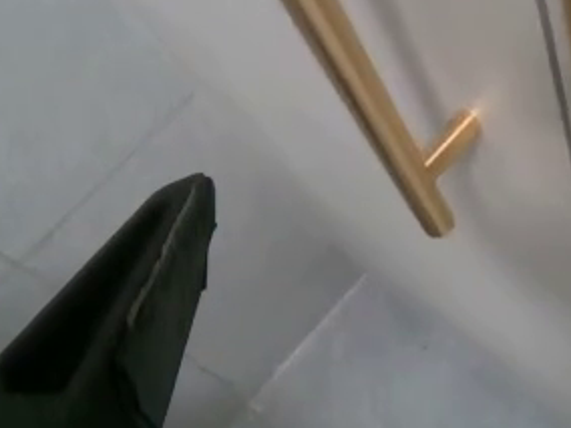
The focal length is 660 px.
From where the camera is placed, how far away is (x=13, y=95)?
0.530 meters

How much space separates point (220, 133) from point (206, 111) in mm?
29

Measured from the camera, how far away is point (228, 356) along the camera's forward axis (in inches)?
32.06

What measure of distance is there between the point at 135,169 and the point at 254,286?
0.728 ft

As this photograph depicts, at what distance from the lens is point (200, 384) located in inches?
32.19

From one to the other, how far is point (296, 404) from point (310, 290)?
15.4 cm

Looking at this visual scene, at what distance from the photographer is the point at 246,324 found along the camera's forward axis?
800mm

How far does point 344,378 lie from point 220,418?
0.534 ft

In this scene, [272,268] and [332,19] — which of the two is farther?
[272,268]

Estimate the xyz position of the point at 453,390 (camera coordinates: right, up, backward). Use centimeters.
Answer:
(19.7, -20.9, -76.0)

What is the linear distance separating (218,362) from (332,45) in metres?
0.700

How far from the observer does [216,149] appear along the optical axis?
649 mm

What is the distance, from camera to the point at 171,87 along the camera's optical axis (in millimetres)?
593

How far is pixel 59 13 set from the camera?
516 mm

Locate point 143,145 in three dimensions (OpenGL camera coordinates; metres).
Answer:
(-0.118, 0.059, -0.609)

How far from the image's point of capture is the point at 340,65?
0.151 meters

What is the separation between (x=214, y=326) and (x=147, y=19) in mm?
370

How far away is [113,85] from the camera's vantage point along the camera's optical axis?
22.28 inches

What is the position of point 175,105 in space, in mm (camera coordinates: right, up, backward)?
(-91, 94, -602)
